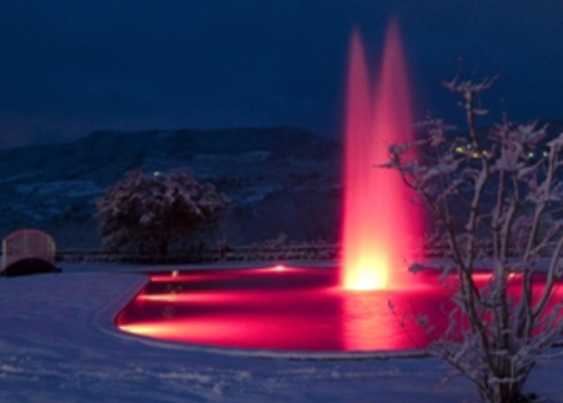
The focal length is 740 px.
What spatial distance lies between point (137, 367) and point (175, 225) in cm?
2190

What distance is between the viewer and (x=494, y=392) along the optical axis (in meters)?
4.81

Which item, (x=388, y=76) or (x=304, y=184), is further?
(x=304, y=184)

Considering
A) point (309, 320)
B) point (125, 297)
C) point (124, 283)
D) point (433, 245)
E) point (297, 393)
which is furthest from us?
point (433, 245)

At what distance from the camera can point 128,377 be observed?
248 inches

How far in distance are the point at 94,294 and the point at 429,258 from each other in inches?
681

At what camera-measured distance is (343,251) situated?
29.0 m

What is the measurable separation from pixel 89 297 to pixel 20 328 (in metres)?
4.12

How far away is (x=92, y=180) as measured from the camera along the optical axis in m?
78.6

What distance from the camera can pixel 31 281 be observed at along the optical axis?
16418 mm

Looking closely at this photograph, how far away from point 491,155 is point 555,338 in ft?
4.12

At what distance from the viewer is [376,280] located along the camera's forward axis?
61.9 feet

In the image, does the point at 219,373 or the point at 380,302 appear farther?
the point at 380,302

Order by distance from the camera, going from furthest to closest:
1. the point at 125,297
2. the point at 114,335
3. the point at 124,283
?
1. the point at 124,283
2. the point at 125,297
3. the point at 114,335

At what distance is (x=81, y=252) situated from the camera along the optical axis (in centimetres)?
2905

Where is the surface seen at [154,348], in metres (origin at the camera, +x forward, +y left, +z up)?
(7.86, 1.33, -1.55)

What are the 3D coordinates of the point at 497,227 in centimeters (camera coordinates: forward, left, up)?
(483, -143, -17)

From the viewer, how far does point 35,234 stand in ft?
76.5

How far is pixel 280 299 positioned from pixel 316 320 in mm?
3526

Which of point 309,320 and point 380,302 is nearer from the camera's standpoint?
point 309,320

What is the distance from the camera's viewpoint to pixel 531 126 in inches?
180

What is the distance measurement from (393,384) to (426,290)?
34.3 feet

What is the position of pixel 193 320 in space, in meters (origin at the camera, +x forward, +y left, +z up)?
(11.53, 1.36, -1.84)
